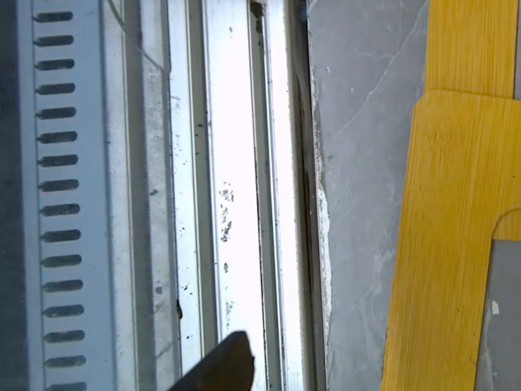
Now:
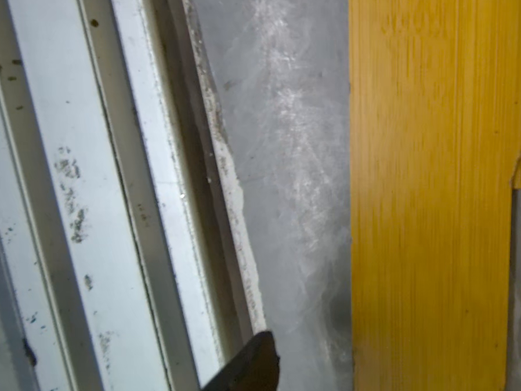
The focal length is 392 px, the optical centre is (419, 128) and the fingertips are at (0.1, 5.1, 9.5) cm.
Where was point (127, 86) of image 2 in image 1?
[271, 150]
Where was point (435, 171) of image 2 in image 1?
[449, 223]
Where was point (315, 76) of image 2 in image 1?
[383, 158]
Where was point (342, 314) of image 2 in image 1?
[381, 305]
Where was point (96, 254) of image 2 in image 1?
[233, 250]
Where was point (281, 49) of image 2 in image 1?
[366, 140]
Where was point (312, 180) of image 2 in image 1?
[373, 219]
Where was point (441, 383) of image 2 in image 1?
[437, 356]
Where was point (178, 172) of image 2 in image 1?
[295, 205]
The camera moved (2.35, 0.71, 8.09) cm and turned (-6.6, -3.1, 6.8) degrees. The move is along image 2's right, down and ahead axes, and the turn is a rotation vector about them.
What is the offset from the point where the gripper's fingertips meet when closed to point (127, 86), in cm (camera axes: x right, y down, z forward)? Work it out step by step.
Same point in image 1: (271, 150)
Lens distortion: small
Corrected for the turn = (271, 150) rotated by (6.6, 3.1, -6.8) degrees = (296, 121)
Shift in x = 296 - 127 = 169 px
Pixels from centre = 296 - 419 = -123 px
Depth = (focal length * move right - pixels from centre * move ahead) / shift = (392 * 2.35 - (-123) * 8.09) / 169 = (921.2 - (-995.07)) / 169 = 1916.27 / 169 = 11.3 cm
Right of the camera = (x - centre x) * depth / focal length = (127 - 419) * 11.3 / 392 = -8.4 cm
Down from the camera = (y - centre y) * depth / focal length = (86 - 128) * 11.3 / 392 = -1.2 cm
Offset = (right, down, depth) - fingertips = (-8.4, -1.2, 11.3) - (0.1, 5.1, 9.5) = (-8.5, -6.3, 1.8) cm
Would the fingertips close on that exact spot? no
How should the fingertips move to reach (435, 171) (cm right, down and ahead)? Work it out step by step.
Same point in image 1: (449, 223)
Lens distortion: small
Corrected for the turn = (449, 223) rotated by (6.6, 3.1, -6.8) degrees = (478, 171)
Shift in x = 478 - 435 = 43 px
Pixels from centre = 478 - 419 = 59 px
Depth = (focal length * move right - pixels from centre * move ahead) / shift = (392 * 2.35 - 59 * 8.09) / 43 = (921.2 - 477.31) / 43 = 443.89 / 43 = 10.3 cm
Right of the camera = (x - centre x) * depth / focal length = (435 - 419) * 10.3 / 392 = 0.4 cm
Down from the camera = (y - centre y) * depth / focal length = (171 - 128) * 10.3 / 392 = 1.1 cm
Offset = (right, down, depth) - fingertips = (0.4, 1.1, 10.3) - (0.1, 5.1, 9.5) = (0.3, -4.0, 0.8) cm
Would the fingertips close on that exact spot? no
